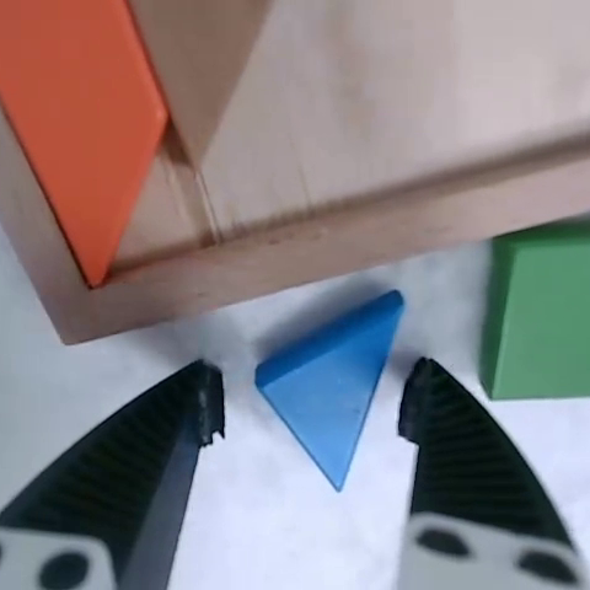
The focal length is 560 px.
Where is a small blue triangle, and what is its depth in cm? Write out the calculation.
Location: (333, 375)
Endpoints: (269, 356), (373, 393)
Span in the image = √((373 − 269)² + (393 − 356)²) = 110 px
Real span ≈ 2.4 cm
Depth = focal length × real span / span in the image = 560 × 2.4 / 110 = 12.2 cm
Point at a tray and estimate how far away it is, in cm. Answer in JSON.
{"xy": [336, 240], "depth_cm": 10.7}
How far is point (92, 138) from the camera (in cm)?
9.6
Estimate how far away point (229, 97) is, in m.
0.100
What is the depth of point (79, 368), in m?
0.125
